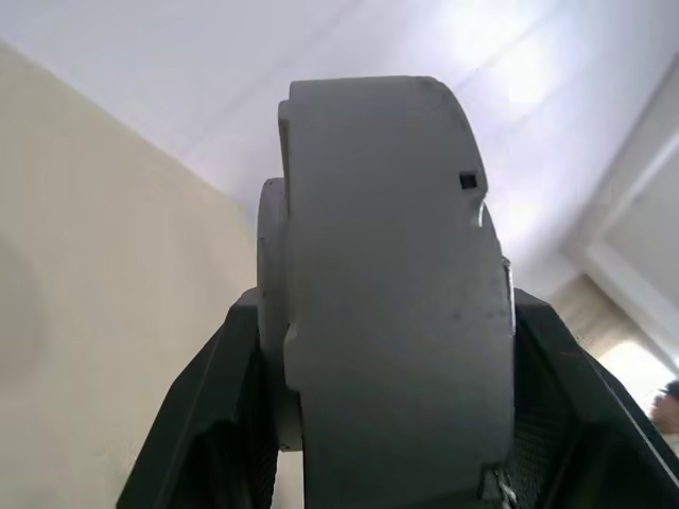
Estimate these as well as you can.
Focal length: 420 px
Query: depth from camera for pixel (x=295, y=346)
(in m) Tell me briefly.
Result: The depth is 0.061 m.
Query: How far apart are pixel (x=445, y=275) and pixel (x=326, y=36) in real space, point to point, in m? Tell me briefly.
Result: approx 0.694 m
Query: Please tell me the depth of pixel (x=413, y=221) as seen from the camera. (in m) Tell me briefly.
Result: The depth is 0.065 m.
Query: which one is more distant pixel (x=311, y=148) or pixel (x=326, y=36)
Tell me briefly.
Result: Pixel (x=326, y=36), by depth.
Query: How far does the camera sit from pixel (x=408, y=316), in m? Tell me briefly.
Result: Estimated at 0.062 m.
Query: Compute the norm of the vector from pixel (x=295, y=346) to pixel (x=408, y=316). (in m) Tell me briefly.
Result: About 0.017 m, straight-line.
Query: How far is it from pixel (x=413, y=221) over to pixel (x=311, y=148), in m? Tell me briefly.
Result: That's roughly 0.021 m.
